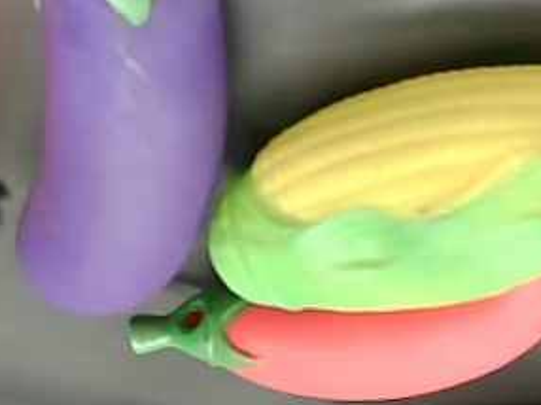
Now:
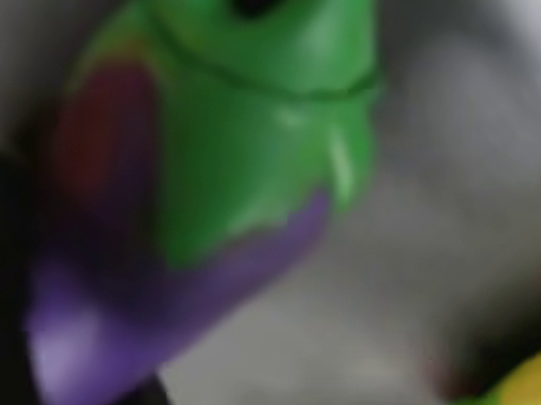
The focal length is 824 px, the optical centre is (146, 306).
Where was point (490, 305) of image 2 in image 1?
[267, 115]
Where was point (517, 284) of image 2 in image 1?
[277, 96]
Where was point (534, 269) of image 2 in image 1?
[283, 83]
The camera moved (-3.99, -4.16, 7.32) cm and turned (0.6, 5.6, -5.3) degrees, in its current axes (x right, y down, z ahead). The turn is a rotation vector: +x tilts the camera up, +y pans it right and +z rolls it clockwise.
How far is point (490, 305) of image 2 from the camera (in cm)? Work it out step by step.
Same point in image 1: (267, 115)
Lens distortion: too large to triangulate
Estimated depth: about 11.9 cm
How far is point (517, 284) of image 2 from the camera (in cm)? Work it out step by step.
Same point in image 1: (277, 96)
Lens distortion: too large to triangulate
Estimated depth: about 11.4 cm
